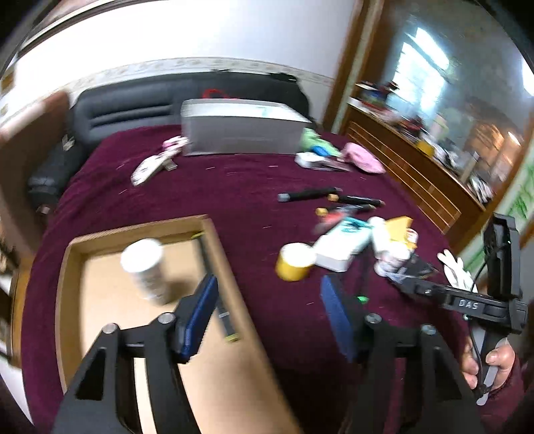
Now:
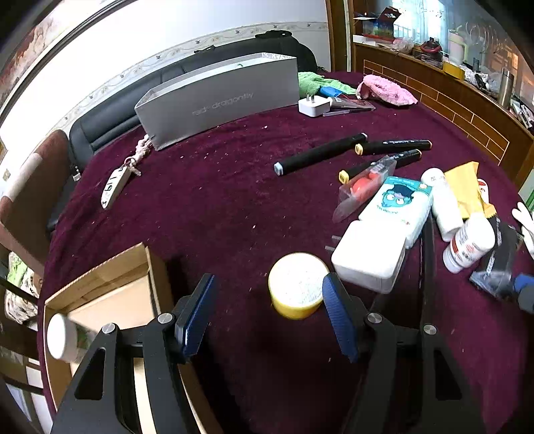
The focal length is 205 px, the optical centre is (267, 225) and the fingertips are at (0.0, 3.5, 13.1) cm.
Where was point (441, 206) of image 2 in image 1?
[377, 237]
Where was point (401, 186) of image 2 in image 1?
[354, 222]
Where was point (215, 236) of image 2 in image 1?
[239, 228]
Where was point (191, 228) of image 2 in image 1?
[221, 219]
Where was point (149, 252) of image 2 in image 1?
[206, 223]
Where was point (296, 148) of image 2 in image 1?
[294, 187]
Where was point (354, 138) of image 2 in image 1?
[331, 189]
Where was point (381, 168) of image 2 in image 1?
[344, 211]
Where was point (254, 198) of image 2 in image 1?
[265, 211]
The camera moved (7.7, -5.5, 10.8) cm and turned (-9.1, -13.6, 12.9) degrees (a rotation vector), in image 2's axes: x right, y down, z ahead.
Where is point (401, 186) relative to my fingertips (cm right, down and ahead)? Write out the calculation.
In image 1: (354, 222)
Lens distortion: too large to triangulate
Depth by eye ~ 16.9 cm
Right of the camera ~ 13.2 cm
Down from the camera ~ -3.9 cm
From the fingertips = (right, down, depth) - fingertips = (13.2, -3.9, 16.9) - (0.0, 3.5, 13.1) = (13.2, -7.4, 3.8) cm
Between the fingers? no
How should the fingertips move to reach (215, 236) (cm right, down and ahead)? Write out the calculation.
In image 1: (239, 228)
Lens distortion: small
Without the rotation = (239, 228) rotated by (9.1, 13.6, -12.9) degrees = (285, 196)
Shift in x = 285 - 215 = 70 px
Pixels from centre = 285 - 267 = 18 px
Depth = (focal length * move right - pixels from centre * move ahead) / shift = (205 * 7.7 - 18 * 10.8) / 70 = (1578.5 - 194.4) / 70 = 1384.1 / 70 = 19.8 cm
Right of the camera ~ -5.2 cm
Down from the camera ~ 1.1 cm
From the fingertips = (right, down, depth) - fingertips = (-5.2, 1.1, 19.8) - (0.0, 3.5, 13.1) = (-5.2, -2.4, 6.7) cm
Between the fingers? no
